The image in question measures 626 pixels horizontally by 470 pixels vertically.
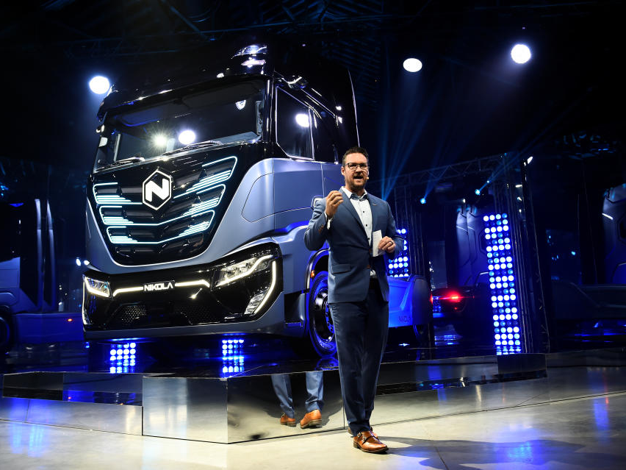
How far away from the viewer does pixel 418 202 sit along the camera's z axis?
1065 centimetres

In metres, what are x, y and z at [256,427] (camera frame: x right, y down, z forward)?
(-0.32, 1.11, 2.96)

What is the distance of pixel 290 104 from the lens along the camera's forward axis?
407 cm

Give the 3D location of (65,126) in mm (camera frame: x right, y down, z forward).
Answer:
(-4360, -1906, 9138)

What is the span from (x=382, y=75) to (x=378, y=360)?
7310 mm

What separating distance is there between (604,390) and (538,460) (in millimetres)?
2420

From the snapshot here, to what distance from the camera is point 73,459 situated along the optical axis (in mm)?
2678

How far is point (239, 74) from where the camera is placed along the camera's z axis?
390 centimetres

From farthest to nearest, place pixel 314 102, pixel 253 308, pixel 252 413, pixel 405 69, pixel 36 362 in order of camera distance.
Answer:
pixel 405 69, pixel 36 362, pixel 314 102, pixel 253 308, pixel 252 413

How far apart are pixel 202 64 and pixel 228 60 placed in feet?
0.82

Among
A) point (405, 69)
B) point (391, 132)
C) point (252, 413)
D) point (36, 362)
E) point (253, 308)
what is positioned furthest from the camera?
point (391, 132)

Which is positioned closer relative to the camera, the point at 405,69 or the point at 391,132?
the point at 405,69

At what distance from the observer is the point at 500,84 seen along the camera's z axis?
896 centimetres

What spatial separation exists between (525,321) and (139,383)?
23.6ft

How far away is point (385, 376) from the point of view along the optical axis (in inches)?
141

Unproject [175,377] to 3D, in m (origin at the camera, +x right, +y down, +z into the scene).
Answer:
(-0.80, 0.84, 3.01)

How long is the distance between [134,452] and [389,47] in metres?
7.26

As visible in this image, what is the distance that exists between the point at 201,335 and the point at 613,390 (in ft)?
11.4

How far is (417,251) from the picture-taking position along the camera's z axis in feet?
33.7

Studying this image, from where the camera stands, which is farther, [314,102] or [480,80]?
[480,80]

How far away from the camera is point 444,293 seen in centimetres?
1016

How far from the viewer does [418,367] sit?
3684mm

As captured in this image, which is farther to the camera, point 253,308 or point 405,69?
point 405,69
